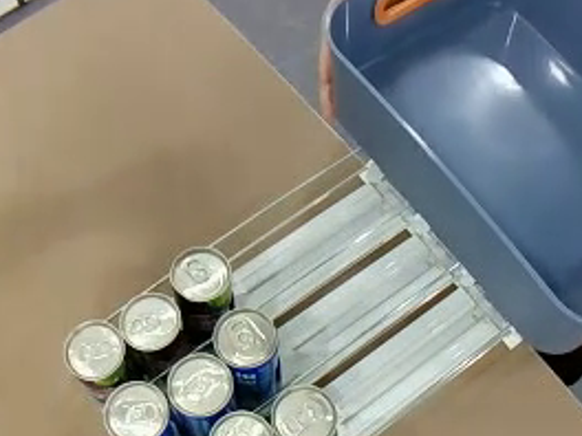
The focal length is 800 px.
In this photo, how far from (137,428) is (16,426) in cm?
21.2

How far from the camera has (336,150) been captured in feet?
2.85

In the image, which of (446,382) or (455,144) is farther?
(446,382)

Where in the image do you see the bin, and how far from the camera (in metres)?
(536, 122), 0.633 metres

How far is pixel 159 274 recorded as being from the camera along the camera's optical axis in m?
0.80

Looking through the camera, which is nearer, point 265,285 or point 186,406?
point 186,406

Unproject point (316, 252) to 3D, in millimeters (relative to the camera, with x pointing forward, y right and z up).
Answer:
(808, 26, -34)

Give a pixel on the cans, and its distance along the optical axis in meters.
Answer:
[195, 397], 0.599 meters

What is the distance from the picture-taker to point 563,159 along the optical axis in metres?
0.62

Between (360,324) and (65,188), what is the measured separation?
353 millimetres

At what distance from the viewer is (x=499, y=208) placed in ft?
1.98

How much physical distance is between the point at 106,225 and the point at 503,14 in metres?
0.45

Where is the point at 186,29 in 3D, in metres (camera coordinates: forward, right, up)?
(0.952, -0.128, 0.232)

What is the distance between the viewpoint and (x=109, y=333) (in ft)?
2.10

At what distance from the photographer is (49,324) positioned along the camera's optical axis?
30.55 inches

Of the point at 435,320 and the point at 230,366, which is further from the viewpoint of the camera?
the point at 435,320

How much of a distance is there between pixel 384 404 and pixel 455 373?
77mm

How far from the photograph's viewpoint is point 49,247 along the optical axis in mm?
816

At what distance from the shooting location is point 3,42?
946 millimetres
